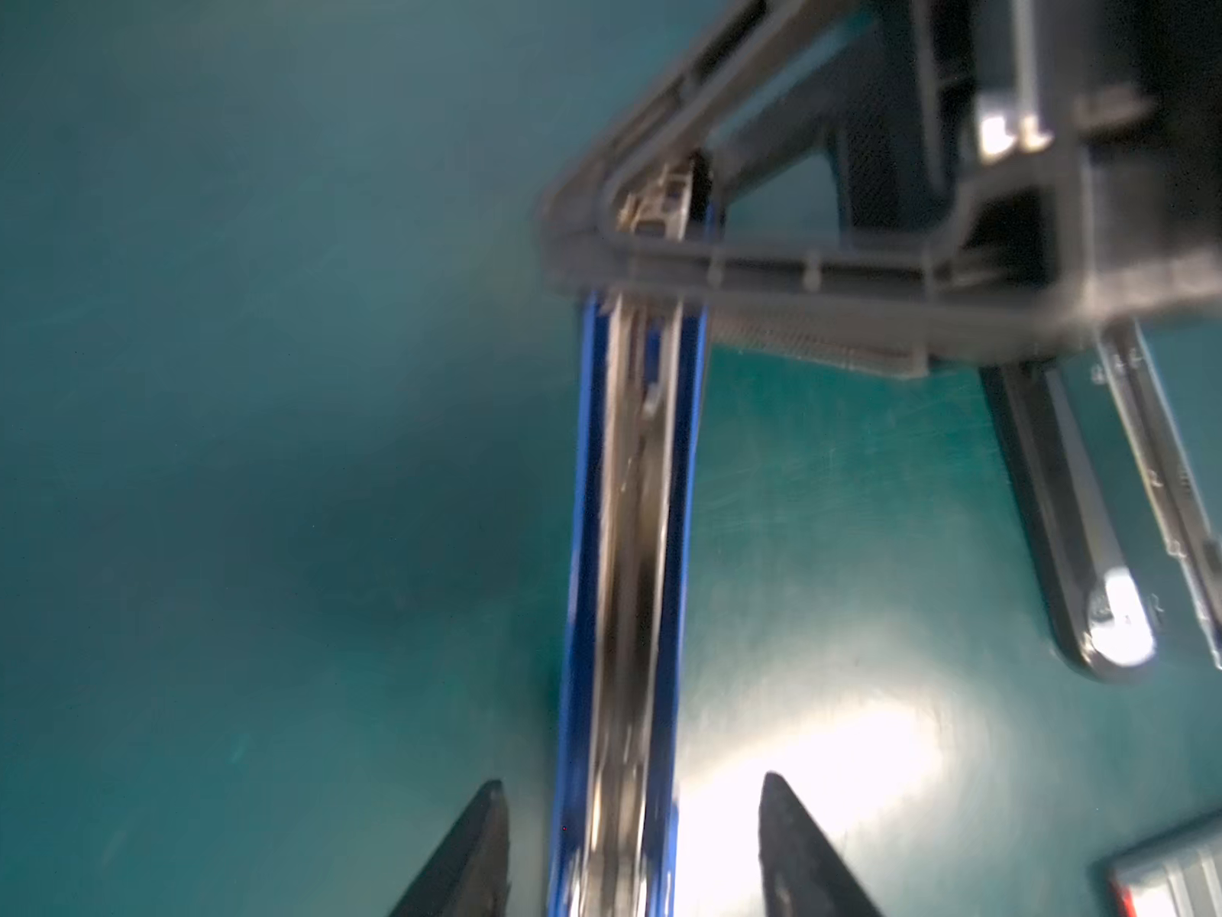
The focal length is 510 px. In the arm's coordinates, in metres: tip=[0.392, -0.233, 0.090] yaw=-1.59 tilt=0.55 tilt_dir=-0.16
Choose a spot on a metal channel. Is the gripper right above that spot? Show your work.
Metal channel: pixel (1192, 542)
Spot straight below the gripper: (606, 678)
Offset right in the picture: about 0.186 m
Offset up in the picture: about 0.041 m
Picture right, in the arm's axes = (cos(yaw), sin(yaw)) = (cos(-1.59), sin(-1.59)) = (-0.019, -1.000)
Picture up, in the arm's axes = (-sin(yaw), cos(yaw)) = (1.000, -0.019)
Move = offset right * picture right + offset up * picture up = 0.186 * (-0.019, -1.000) + 0.041 * (1.000, -0.019) = (0.037, -0.187) m
New position = tip + move = (0.392, -0.233) + (0.037, -0.187) = (0.429, -0.420) m
Length of the move = sqrt(0.037^2 + (-0.187)^2) = 0.191 m
Lined up (within 0.02 m)? 0.191 >= 0.02, so no
